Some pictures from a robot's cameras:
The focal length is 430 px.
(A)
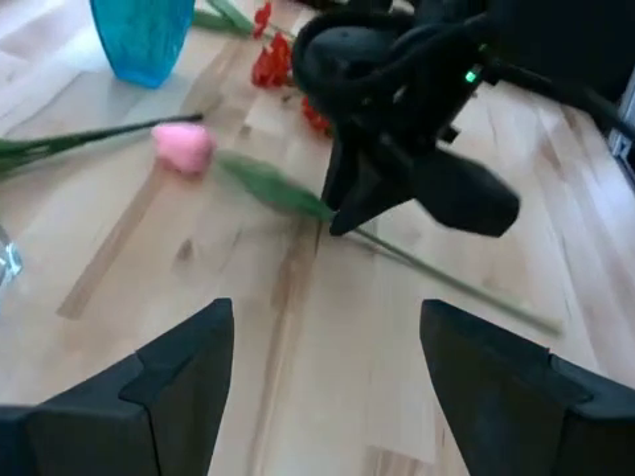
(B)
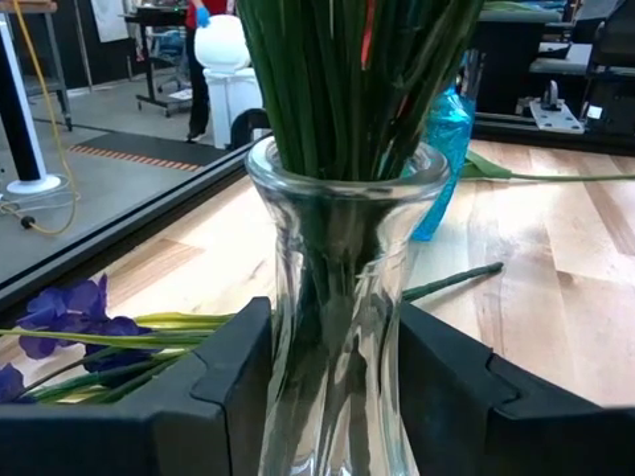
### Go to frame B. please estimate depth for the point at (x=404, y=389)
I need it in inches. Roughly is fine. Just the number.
4

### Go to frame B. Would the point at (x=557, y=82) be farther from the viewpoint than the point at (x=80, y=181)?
No.

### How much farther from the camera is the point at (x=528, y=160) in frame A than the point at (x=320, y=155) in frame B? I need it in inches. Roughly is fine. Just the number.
17

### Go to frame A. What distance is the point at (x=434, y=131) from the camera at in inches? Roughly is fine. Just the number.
10

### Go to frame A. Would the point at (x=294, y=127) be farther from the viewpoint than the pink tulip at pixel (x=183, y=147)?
Yes.

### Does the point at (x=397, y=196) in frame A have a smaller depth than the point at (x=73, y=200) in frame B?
Yes.

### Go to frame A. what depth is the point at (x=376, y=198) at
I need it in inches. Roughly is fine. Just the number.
11

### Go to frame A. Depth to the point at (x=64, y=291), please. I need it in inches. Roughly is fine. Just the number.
9

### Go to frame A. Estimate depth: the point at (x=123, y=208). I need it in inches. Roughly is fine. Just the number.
11

